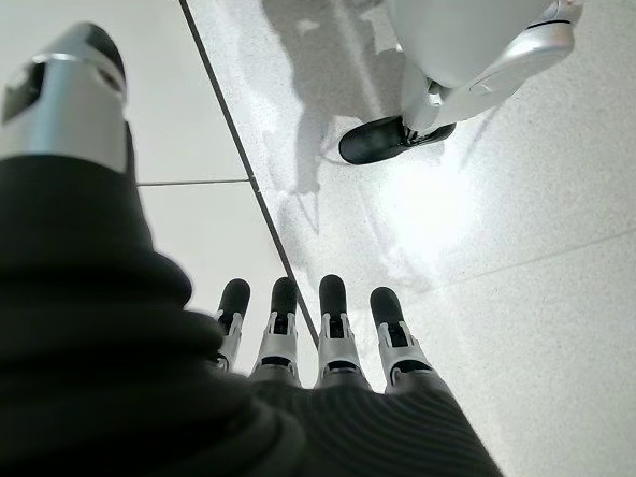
line length the point at (x=621, y=273) to the pale floor at (x=534, y=305) - 5.2 in
the pale floor at (x=534, y=305) distance to camera - 23.5 in
3D dist the point at (x=391, y=225) to the point at (x=254, y=52) - 15.1 in
the point at (x=391, y=225) depth estimate - 23.5 in
the point at (x=254, y=90) z-depth - 22.9 in
the point at (x=533, y=273) distance from viewpoint - 23.2 in
the point at (x=621, y=273) depth (from camera) - 22.8 in
direct distance the point at (x=366, y=227)–the point at (x=226, y=240) - 11.1 in
